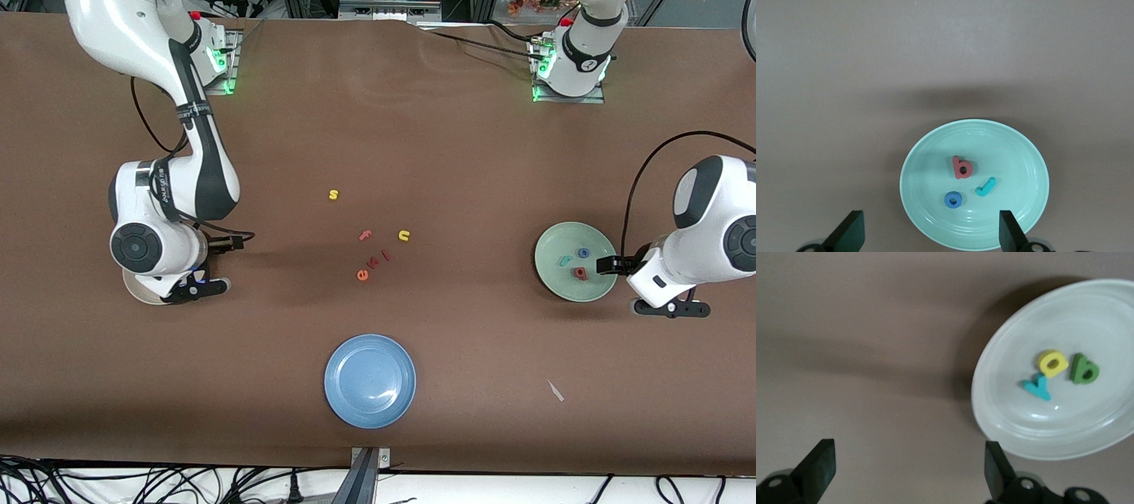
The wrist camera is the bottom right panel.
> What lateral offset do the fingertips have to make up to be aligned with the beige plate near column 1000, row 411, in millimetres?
Right: 88 millimetres.
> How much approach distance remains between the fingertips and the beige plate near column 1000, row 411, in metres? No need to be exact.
~0.11 metres.
